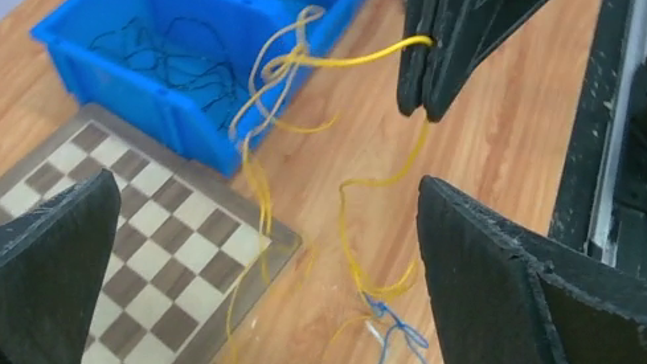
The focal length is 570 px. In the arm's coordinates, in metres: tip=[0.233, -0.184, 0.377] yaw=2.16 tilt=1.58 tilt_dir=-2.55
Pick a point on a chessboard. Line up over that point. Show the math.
Chessboard: pixel (191, 241)
Going straight down, the gripper lands: below the picture
Error right in the picture ≈ -0.094 m
Error up in the picture ≈ 0.164 m
Picture right, in the arm's axes = (cos(yaw), sin(yaw)) = (cos(2.16), sin(2.16)) = (-0.556, 0.831)
Picture up, in the arm's axes = (-sin(yaw), cos(yaw)) = (-0.831, -0.556)
Move = error right × picture right + error up × picture up = -0.094 × (-0.556, 0.831) + 0.164 × (-0.831, -0.556) = (-0.084, -0.169) m
New position = tip + move = (0.233, -0.184) + (-0.084, -0.169) = (0.149, -0.353) m
Distance to move = √((-0.084)² + (-0.169)²) = 0.189 m
Already lined up (within 0.02 m)? 0.189 ≥ 0.02, so no
